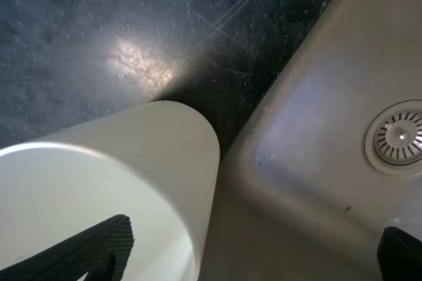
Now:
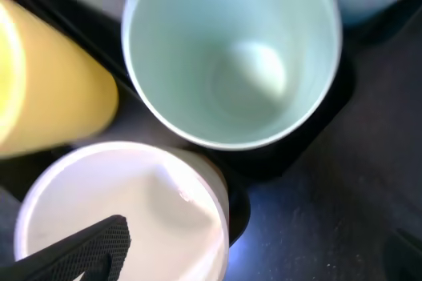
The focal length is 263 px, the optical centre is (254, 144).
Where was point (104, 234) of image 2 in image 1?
on the gripper
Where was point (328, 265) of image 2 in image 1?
out of view
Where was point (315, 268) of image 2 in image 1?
out of view
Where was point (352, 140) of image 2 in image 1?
out of view
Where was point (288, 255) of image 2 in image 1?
out of view
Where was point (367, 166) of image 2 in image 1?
out of view
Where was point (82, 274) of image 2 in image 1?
on the gripper
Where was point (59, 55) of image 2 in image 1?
out of view
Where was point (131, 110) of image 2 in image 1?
out of view
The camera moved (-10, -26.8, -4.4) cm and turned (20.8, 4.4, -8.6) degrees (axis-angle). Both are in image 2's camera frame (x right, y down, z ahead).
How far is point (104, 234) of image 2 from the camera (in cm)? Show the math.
Match in image 1: it moves with the camera, so can't triangulate
Depth by eye ≈ 8.3 cm
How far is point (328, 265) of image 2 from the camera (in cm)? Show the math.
Match in image 1: out of view, so can't triangulate
Depth by eye ≈ 17.4 cm
